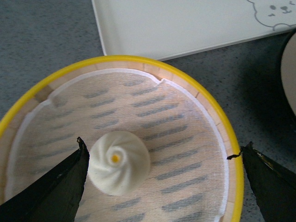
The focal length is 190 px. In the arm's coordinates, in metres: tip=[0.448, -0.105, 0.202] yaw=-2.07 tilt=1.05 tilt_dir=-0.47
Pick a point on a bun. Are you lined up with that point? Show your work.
Bun: at (118, 162)
Where the gripper would land if lowered vertically: (160, 181)
Gap right in the picture ≈ -0.033 m
Gap up in the picture ≈ 0.009 m
Picture right, in the arm's axes = (cos(yaw), sin(yaw)) = (cos(-2.07), sin(-2.07)) = (-0.479, -0.878)
Picture up, in the arm's axes = (-sin(yaw), cos(yaw)) = (0.878, -0.479)
Move = gap right × picture right + gap up × picture up = -0.033 × (-0.479, -0.878) + 0.009 × (0.878, -0.479) = (0.024, 0.025) m
New position = tip + move = (0.448, -0.105) + (0.024, 0.025) = (0.472, -0.080) m
Distance to move = √(0.024² + 0.025²) = 0.035 m
Lined up (within 0.02 m)? 0.035 ≥ 0.02, so no
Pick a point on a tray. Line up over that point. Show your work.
Tray: at (185, 23)
Where the gripper would land if lowered vertically: (160, 181)
Gap right in the picture ≈ 0.047 m
Gap up in the picture ≈ 0.246 m
Picture right, in the arm's axes = (cos(yaw), sin(yaw)) = (cos(-2.07), sin(-2.07)) = (-0.479, -0.878)
Picture up, in the arm's axes = (-sin(yaw), cos(yaw)) = (0.878, -0.479)
Move = gap right × picture right + gap up × picture up = 0.047 × (-0.479, -0.878) + 0.246 × (0.878, -0.479) = (0.193, -0.159) m
New position = tip + move = (0.448, -0.105) + (0.193, -0.159) = (0.641, -0.264) m
Distance to move = √(0.193² + (-0.159)²) = 0.250 m
Already lined up (within 0.02 m)? 0.250 ≥ 0.02, so no
